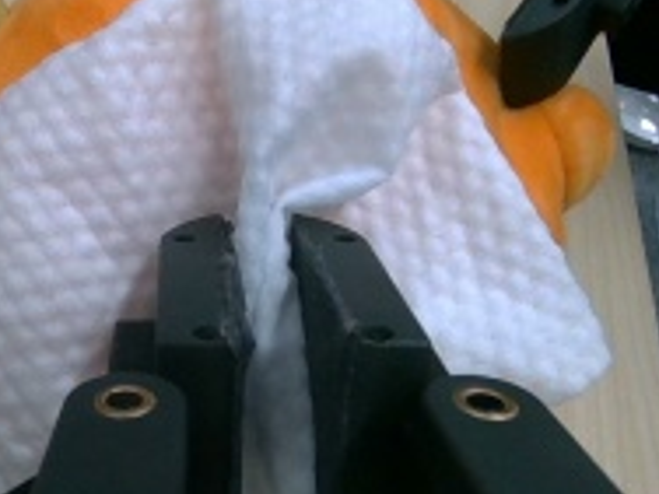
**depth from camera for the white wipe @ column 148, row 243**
9.6 centimeters

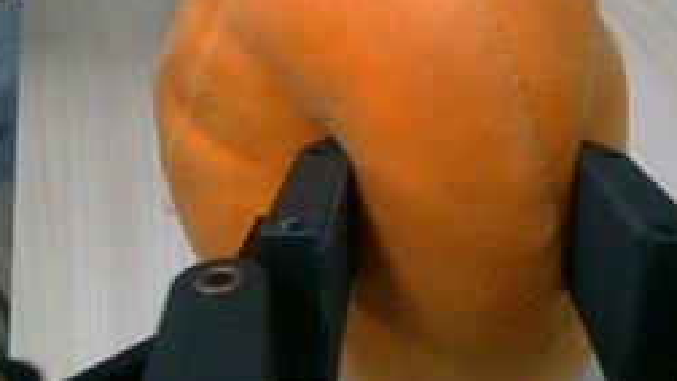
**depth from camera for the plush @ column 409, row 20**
7.9 centimeters

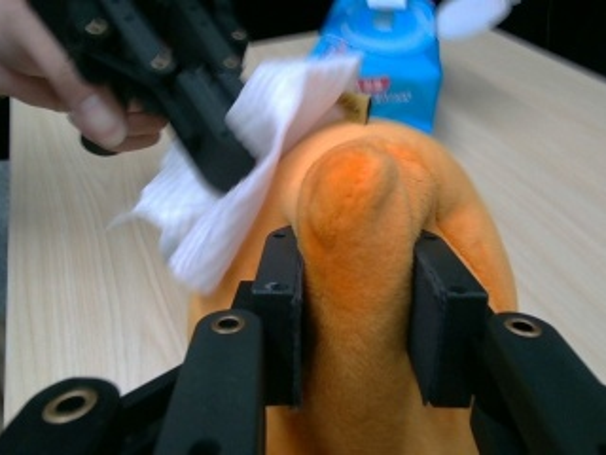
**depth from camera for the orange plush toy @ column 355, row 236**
8.3 centimeters

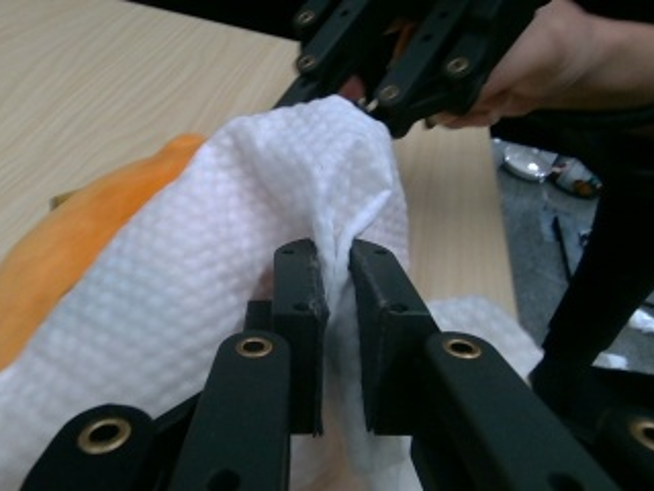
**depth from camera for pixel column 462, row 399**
5.8 centimeters

